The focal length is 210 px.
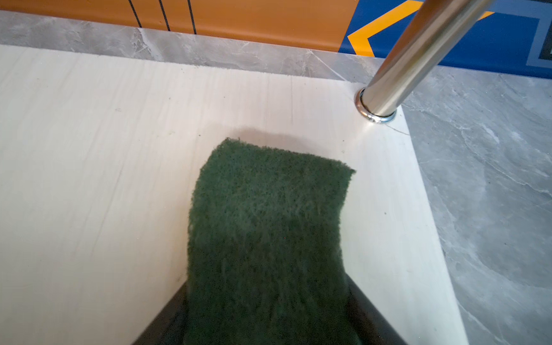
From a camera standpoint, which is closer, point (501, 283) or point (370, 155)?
point (370, 155)

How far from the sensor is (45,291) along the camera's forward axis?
0.301ft

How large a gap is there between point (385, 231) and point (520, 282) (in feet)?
0.553

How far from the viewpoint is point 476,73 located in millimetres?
293

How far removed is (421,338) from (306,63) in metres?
0.252

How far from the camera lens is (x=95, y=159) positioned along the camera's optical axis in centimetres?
11.6

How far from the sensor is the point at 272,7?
0.254 metres

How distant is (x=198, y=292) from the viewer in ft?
0.222

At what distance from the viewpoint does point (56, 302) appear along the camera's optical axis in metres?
0.091

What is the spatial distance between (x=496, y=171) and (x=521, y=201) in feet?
0.105

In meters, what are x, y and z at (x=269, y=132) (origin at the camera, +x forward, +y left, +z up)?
(0.137, 0.005, 0.024)

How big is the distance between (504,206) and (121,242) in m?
0.318

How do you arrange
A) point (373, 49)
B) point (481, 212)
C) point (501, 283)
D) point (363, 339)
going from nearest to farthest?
point (363, 339), point (501, 283), point (481, 212), point (373, 49)

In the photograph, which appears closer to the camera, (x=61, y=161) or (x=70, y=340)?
(x=70, y=340)

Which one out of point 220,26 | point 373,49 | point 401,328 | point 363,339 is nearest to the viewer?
point 363,339

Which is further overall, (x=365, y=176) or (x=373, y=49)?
(x=373, y=49)

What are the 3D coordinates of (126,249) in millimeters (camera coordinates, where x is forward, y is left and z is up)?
(102, 72, -35)

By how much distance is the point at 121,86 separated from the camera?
13.6 centimetres

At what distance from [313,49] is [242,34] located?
100 mm

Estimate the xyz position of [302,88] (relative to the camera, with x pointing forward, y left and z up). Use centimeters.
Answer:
(15.5, -1.9, 5.8)

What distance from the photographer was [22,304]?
8.9cm

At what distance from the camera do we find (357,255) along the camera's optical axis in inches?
4.52

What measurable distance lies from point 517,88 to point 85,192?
0.469 metres
